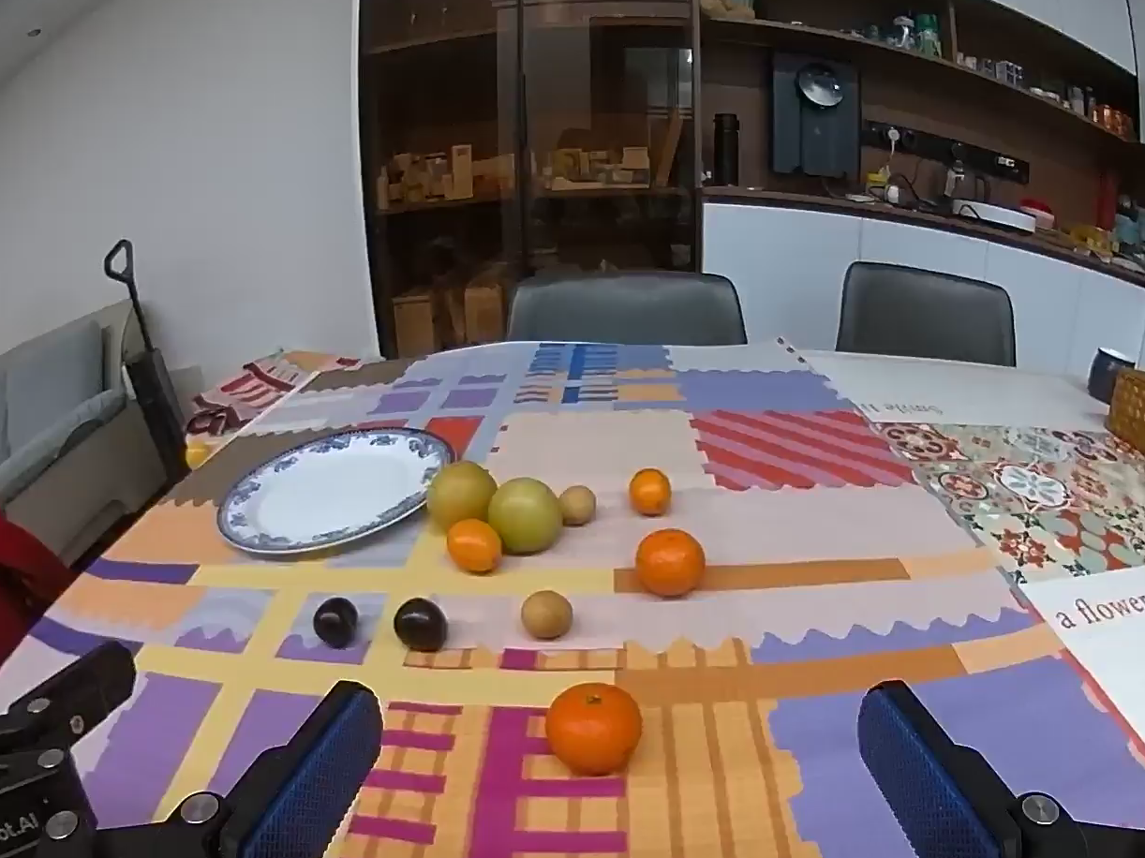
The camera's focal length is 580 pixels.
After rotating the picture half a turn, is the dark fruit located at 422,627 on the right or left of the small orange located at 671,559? right
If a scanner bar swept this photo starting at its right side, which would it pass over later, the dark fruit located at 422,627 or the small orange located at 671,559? the dark fruit
